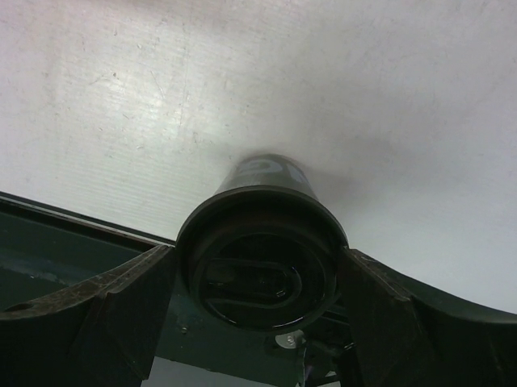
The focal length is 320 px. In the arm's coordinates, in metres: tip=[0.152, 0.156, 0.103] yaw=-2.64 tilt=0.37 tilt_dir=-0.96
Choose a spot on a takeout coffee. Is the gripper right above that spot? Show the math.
Takeout coffee: pixel (258, 278)
Where the gripper would land: (250, 232)
Error right in the picture ≈ 0.005 m
Error up in the picture ≈ -0.018 m
Picture right, in the arm's axes = (cos(yaw), sin(yaw)) = (cos(-2.64), sin(-2.64)) = (-0.877, -0.481)
Picture up, in the arm's axes = (-sin(yaw), cos(yaw)) = (0.481, -0.877)
Move = error right × picture right + error up × picture up = 0.005 × (-0.877, -0.481) + (-0.018) × (0.481, -0.877) = (-0.013, 0.013) m
New position = tip + move = (0.152, 0.156) + (-0.013, 0.013) = (0.139, 0.169) m
Distance to move = √((-0.013)² + 0.013²) = 0.018 m
Lined up (within 0.02 m)? 0.018 < 0.02, so yes
